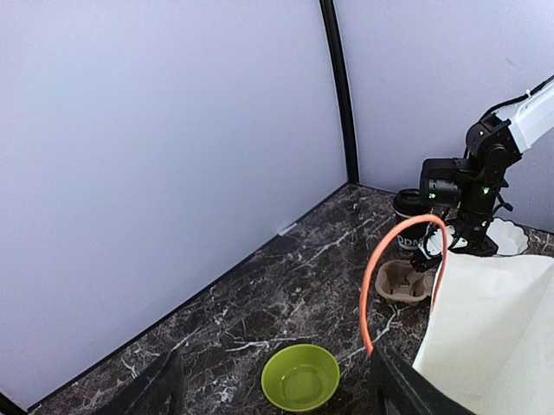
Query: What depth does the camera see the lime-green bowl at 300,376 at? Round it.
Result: 0.41 metres
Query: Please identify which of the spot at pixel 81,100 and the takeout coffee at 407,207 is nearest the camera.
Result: The spot at pixel 81,100
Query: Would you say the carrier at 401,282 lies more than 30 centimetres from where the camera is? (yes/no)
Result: Yes
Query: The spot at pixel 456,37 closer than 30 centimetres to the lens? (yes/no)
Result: No
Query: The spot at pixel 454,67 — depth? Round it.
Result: 0.59 metres
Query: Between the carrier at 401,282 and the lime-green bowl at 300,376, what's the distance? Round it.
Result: 0.27 metres
